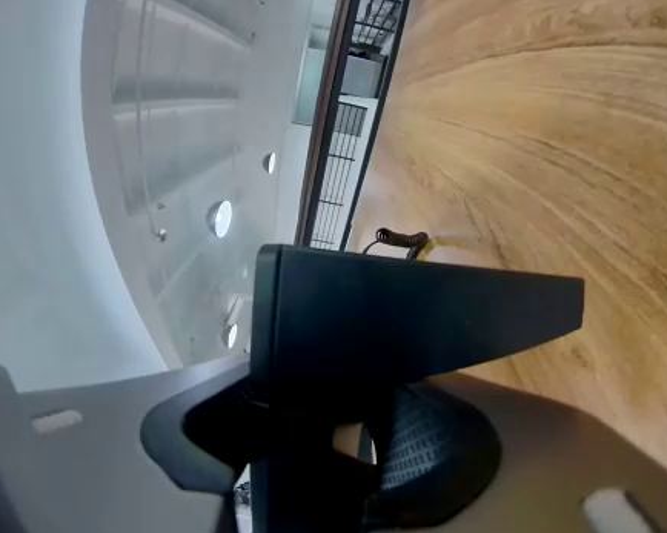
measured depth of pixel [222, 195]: 4.72 m
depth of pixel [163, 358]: 2.02 m
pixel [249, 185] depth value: 5.62 m
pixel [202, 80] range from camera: 2.99 m
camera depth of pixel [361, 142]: 5.20 m
